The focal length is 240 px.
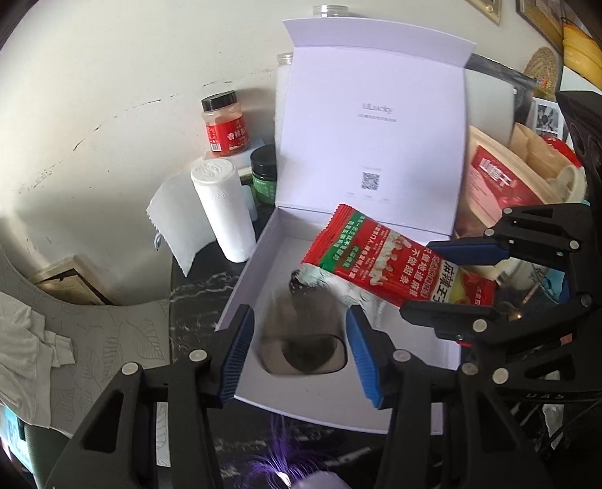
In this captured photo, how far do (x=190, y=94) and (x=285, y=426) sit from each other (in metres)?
0.51

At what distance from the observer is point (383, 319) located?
0.832ft

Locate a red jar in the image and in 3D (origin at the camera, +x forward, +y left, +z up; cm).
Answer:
(225, 125), at (34.6, 12.3, 19.5)

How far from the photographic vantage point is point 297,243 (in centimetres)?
33.3

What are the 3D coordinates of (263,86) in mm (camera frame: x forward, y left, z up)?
(364, 68, 286)

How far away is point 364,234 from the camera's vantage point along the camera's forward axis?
0.15m

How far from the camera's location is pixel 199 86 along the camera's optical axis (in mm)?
329

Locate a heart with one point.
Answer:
[303, 351]

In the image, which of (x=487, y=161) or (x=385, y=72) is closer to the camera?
(x=487, y=161)

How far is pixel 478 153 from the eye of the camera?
212 millimetres

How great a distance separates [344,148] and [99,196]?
53.5 centimetres

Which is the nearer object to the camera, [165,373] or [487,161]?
[165,373]

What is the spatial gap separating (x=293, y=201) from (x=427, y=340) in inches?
9.24

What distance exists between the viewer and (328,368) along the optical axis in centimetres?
22.3

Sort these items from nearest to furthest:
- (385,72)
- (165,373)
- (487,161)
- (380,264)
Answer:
(165,373)
(380,264)
(487,161)
(385,72)

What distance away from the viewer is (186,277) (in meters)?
0.31

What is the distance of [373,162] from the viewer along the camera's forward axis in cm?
25.9

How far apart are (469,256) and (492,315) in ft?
0.17

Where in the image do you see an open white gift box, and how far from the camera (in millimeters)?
(245, 289), 246 millimeters

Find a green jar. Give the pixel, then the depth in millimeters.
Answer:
(264,172), 345 millimeters

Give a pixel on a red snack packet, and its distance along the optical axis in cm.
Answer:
[381, 262], 13.7 cm

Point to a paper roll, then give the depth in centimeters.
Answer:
(223,211), 25.5 centimeters

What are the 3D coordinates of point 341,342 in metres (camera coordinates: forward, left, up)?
(0.240, -0.043, -0.106)
